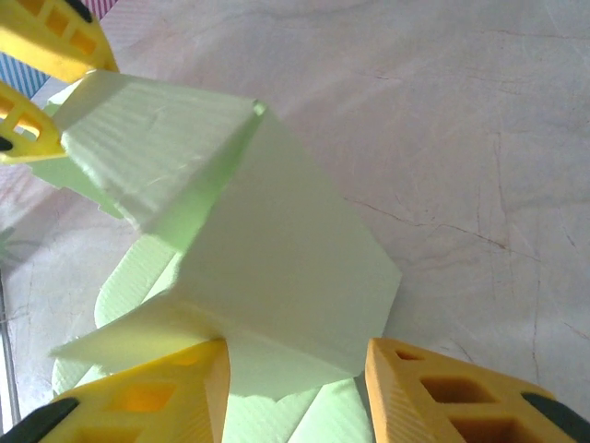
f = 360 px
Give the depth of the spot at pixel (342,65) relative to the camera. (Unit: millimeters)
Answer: 244 mm
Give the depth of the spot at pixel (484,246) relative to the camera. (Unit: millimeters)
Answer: 154 mm
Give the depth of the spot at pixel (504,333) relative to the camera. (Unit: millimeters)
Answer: 138 mm
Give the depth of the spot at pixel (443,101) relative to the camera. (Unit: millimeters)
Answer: 194 mm
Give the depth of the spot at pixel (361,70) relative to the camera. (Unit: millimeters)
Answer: 233 mm
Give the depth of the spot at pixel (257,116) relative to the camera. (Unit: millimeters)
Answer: 77 mm
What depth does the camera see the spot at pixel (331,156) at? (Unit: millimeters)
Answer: 215 mm
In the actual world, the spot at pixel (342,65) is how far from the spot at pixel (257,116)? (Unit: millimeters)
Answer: 191 mm
